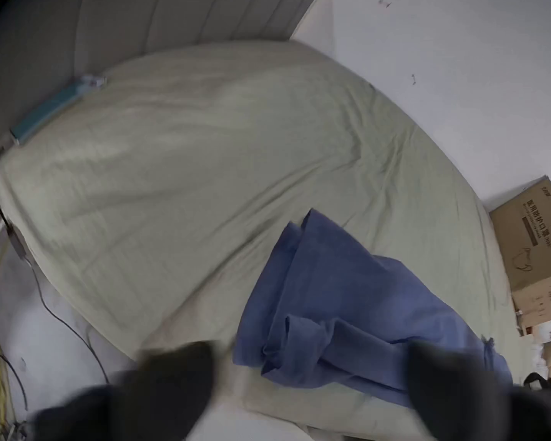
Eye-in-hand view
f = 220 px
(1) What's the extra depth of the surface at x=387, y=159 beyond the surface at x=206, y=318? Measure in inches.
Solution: about 11 inches
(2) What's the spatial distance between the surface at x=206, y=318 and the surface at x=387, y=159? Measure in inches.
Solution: about 18 inches
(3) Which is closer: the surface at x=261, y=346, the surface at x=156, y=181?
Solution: the surface at x=261, y=346
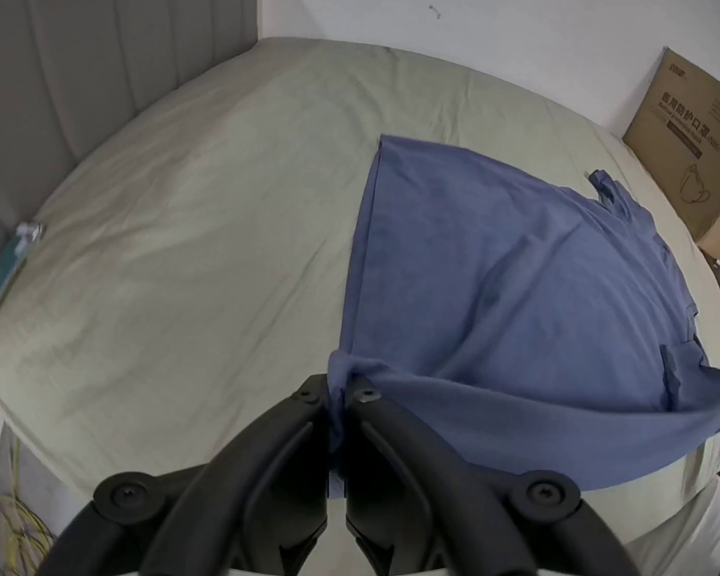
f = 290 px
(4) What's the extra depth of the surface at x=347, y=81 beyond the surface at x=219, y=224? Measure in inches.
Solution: about 9 inches
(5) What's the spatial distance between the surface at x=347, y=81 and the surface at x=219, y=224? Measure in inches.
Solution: about 17 inches
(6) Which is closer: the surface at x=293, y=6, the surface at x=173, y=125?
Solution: the surface at x=173, y=125
